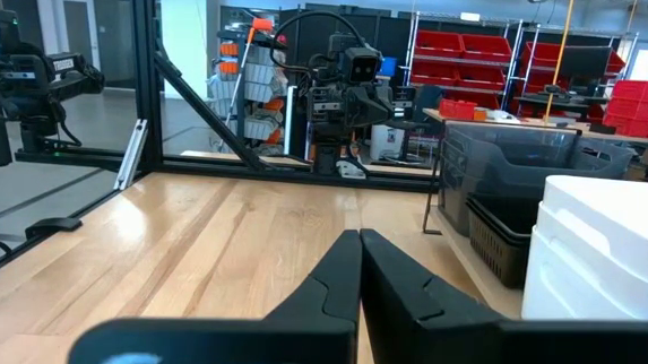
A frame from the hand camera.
<question>How far is the spot at pixel (x=161, y=219) from me, looking through this camera in millimeters? Use a full sentence.</question>
<answer>The distance from the camera to the spot at pixel (x=161, y=219) comes out to 524 mm.</answer>
<question>How far is the spot at pixel (x=378, y=135) from me, looking through this camera in millimeters? Use a full sentence.</question>
<answer>The distance from the camera to the spot at pixel (x=378, y=135) comes out to 3465 mm.</answer>
<question>How far is the spot at pixel (x=330, y=154) from me, looking through this camera in millimeters? Use a full sentence.</question>
<answer>The distance from the camera to the spot at pixel (x=330, y=154) comes out to 722 mm.</answer>
